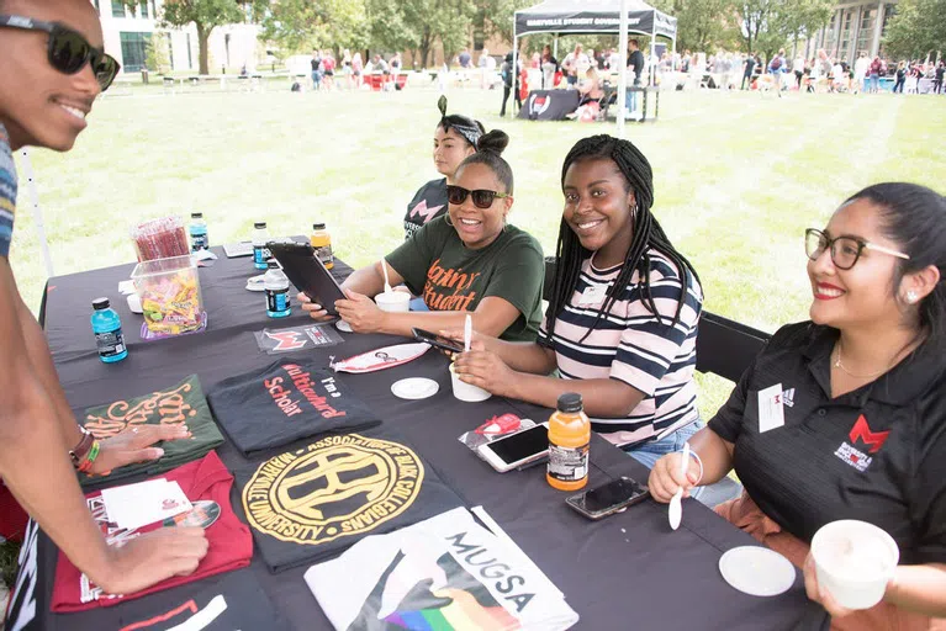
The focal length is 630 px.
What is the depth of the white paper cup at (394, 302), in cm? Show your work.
Endpoints: (374, 300), (410, 300)
Actual size ≈ 14.3 cm
Size in the image = 410 - 374 = 36 px
Depth = focal length * actual size / size in the image = 630 * 14.3 / 36 = 250.2 cm
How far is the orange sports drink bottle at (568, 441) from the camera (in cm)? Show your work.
Endpoints: (570, 392), (566, 491)
Actual size ≈ 21.4 cm
Size in the image = sqrt((570 - 566)^2 + (491 - 392)^2) = 99 px
Depth = focal length * actual size / size in the image = 630 * 21.4 / 99 = 136.2 cm
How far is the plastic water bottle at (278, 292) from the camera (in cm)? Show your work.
Endpoints: (275, 259), (279, 318)
Actual size ≈ 24.9 cm
Size in the image = sqrt((279 - 275)^2 + (318 - 259)^2) = 59 px
Depth = focal length * actual size / size in the image = 630 * 24.9 / 59 = 265.9 cm
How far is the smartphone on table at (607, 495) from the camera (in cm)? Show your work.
Endpoints: (574, 511), (645, 486)
Actual size ≈ 16.3 cm
Size in the image = sqrt((645 - 574)^2 + (511 - 486)^2) = 75 px
Depth = focal length * actual size / size in the image = 630 * 16.3 / 75 = 136.9 cm
